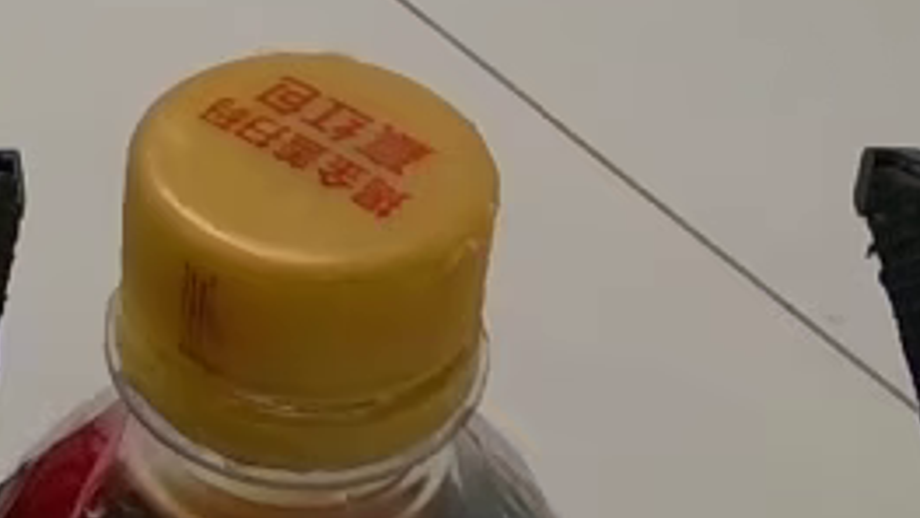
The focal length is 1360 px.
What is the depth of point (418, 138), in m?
0.091
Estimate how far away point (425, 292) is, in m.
0.084
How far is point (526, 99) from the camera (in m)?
0.427
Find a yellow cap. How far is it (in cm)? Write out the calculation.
Location: (306, 194)
Opposite edges: (287, 465), (324, 58)
Apparent span = √((324 − 287)² + (465 − 58)²) = 409 px
Real span ≈ 2.8 cm
Depth = focal length × real span / apparent span = 1360 × 2.8 / 409 = 9.3 cm
